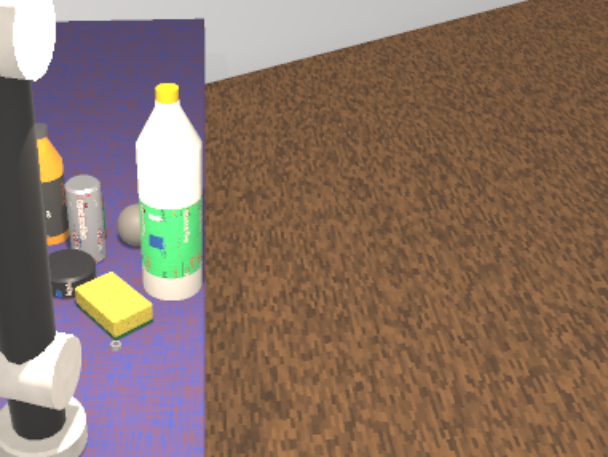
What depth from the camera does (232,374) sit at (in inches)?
94.77

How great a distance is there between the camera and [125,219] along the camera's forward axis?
49.05 inches

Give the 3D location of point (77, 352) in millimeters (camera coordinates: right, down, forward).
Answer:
(-251, 138, 885)

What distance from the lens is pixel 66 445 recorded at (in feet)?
2.917

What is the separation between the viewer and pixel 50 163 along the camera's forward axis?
1.203 meters

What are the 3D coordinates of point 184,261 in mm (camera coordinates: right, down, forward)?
(-168, 46, 1144)

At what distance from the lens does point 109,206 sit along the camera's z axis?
4.517 ft

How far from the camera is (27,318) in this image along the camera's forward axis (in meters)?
0.801

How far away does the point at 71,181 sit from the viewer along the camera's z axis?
1.179 metres

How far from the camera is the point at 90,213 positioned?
3.875 ft

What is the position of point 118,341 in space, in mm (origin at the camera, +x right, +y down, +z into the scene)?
(-249, 152, 1082)

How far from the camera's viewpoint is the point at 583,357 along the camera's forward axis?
8.549ft
